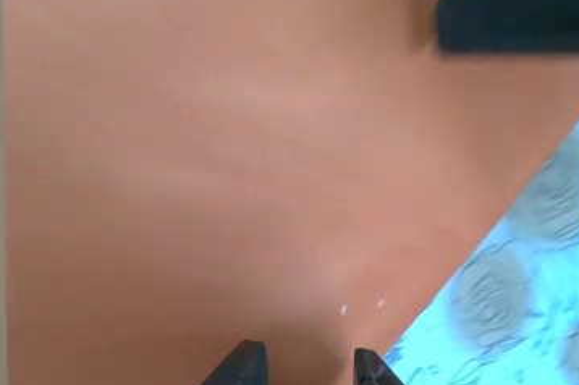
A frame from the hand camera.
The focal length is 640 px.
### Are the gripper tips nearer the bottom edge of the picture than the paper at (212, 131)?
yes

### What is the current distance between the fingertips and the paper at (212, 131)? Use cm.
6.0 centimeters

